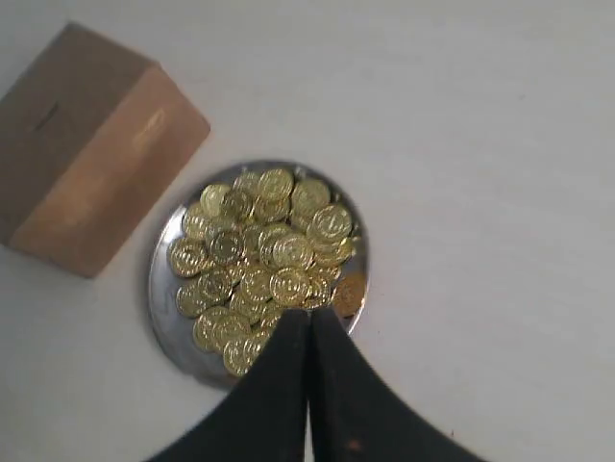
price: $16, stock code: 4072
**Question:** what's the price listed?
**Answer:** $16

**Question:** Can you tell how far the box at pixel (86, 144) is from the camera, in cm? Reply in plain English.
**Answer:** The camera depth at the box at pixel (86, 144) is 37.8 centimeters.

**Question:** How far does the camera sit from the surface at (352, 154), in cm? Reply in plain English.
**Answer:** The surface at (352, 154) has a depth from the camera of 41.4 centimeters.

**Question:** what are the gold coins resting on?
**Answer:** a round silvery plate

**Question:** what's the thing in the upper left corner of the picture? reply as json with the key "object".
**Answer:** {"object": "brown box-like block"}

**Question:** Does the plate at pixel (163, 319) or the surface at (611, 241) sit farther from the camera? Reply in plain English.
**Answer:** Between the plate at pixel (163, 319) and the surface at (611, 241), the greater distance from the camera belongs to the plate at pixel (163, 319).

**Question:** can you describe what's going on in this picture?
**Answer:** a round silvery plate piled with gold-coloured coins sits on a plain pale surface, with a brown box-like block beside it. a dark, pointed shape, probably part of the gripper, pokes in from the bottom of the view.

**Question:** Estimate how far from the lens the surface at (360, 341) is. In cm, please. Reply in plain English.
**Answer:** The surface at (360, 341) appears at a camera distance of 35.2 centimeters.

